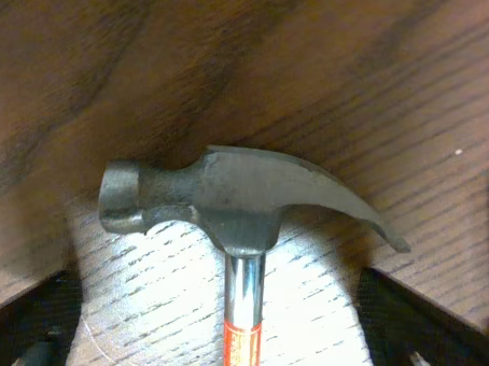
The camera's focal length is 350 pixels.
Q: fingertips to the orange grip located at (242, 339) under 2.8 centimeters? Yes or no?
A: Yes.
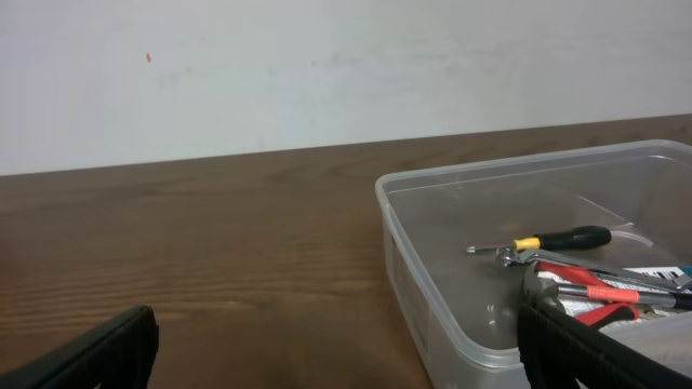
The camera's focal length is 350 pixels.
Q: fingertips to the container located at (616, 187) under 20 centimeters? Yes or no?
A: No.
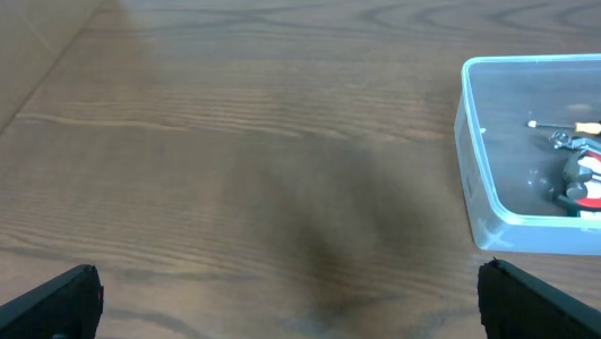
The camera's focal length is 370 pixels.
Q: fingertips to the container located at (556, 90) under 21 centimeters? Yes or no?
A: No.
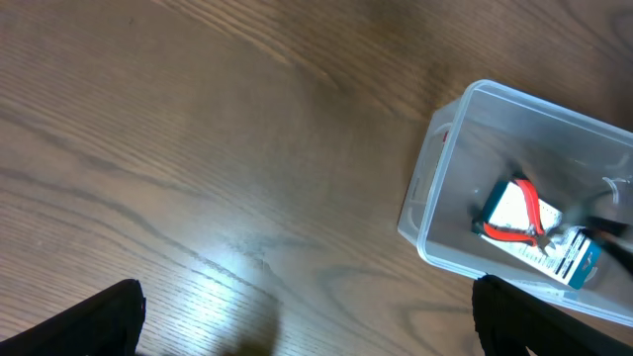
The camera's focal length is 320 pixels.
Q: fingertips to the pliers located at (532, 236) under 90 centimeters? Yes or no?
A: Yes.
